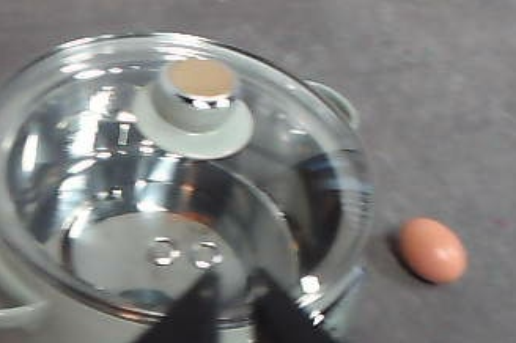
In the camera's image, would moving the lid straight to the right head it toward the egg located at (431, 249)? -> Yes.
Which way would a fan aimed from the lid at the egg located at (431, 249) push the air, left or right as seen by the camera? -> Right.
